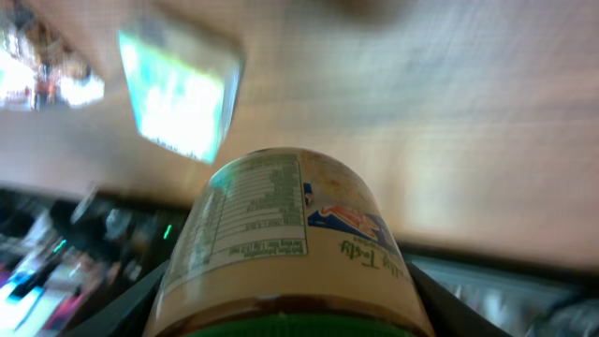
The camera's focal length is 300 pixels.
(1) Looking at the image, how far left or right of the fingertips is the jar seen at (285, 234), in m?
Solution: 0.002 meters left to line up with the jar seen at (285, 234).
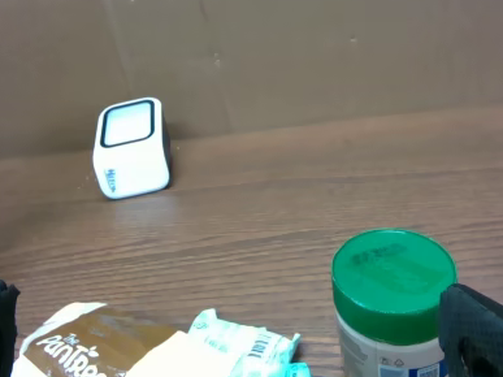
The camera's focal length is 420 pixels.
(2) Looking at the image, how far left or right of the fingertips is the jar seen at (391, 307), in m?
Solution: 0.074 meters right to line up with the jar seen at (391, 307).
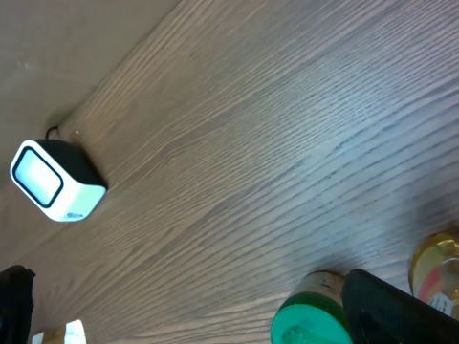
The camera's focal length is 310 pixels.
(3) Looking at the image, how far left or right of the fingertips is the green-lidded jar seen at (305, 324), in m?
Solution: 0.087 meters right to line up with the green-lidded jar seen at (305, 324).
